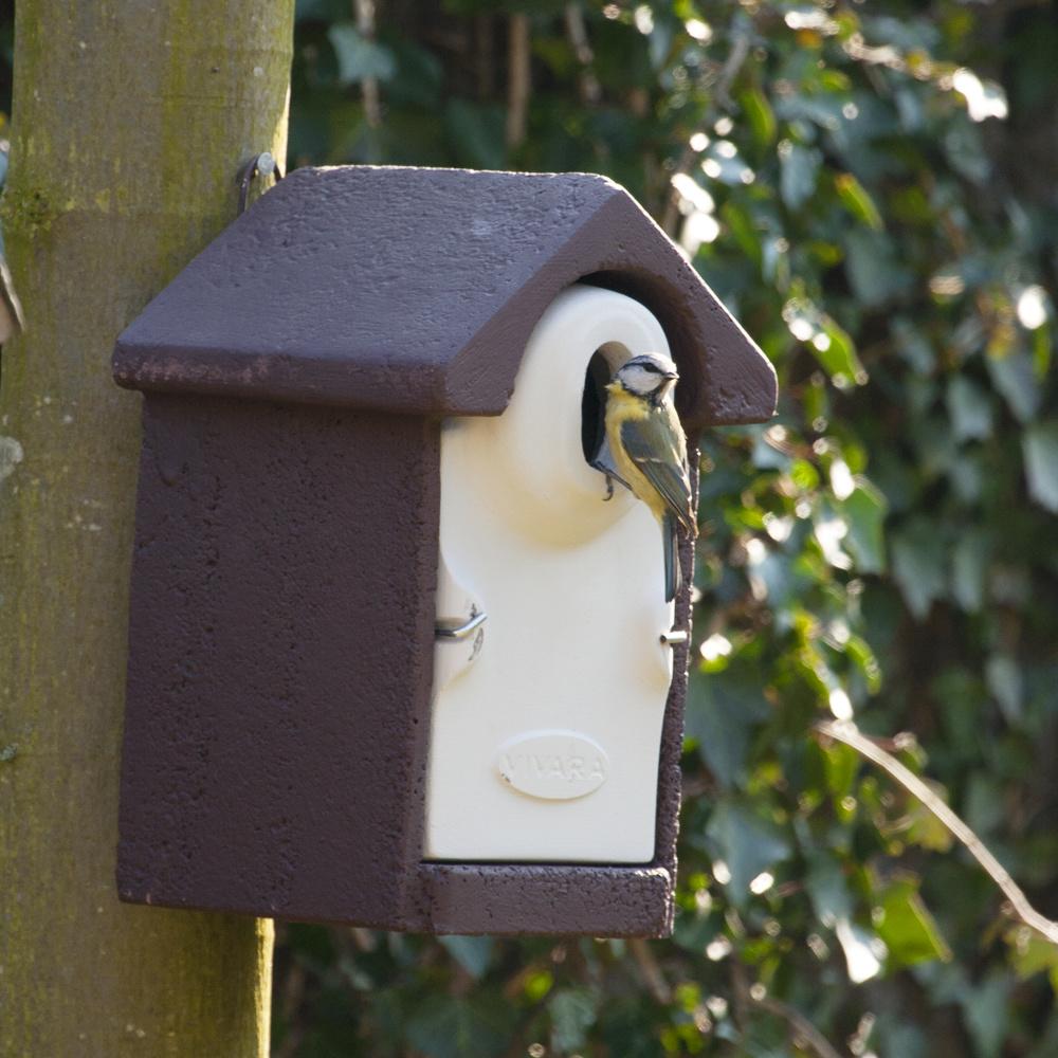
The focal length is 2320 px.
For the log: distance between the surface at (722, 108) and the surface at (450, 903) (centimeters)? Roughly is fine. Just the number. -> 59
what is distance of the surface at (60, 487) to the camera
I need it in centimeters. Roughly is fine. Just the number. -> 94
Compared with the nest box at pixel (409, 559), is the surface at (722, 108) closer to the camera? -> no
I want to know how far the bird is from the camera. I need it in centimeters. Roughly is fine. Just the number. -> 95
